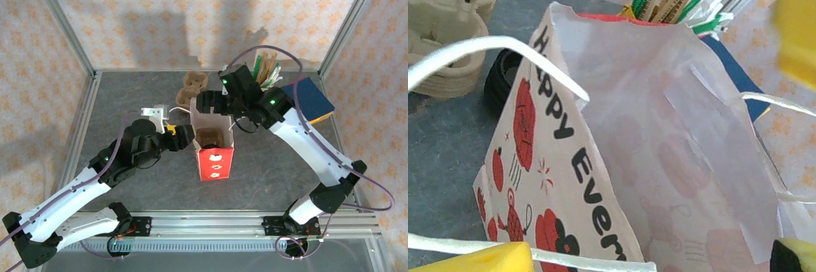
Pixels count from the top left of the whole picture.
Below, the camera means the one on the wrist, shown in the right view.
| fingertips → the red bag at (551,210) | 101 millimetres |
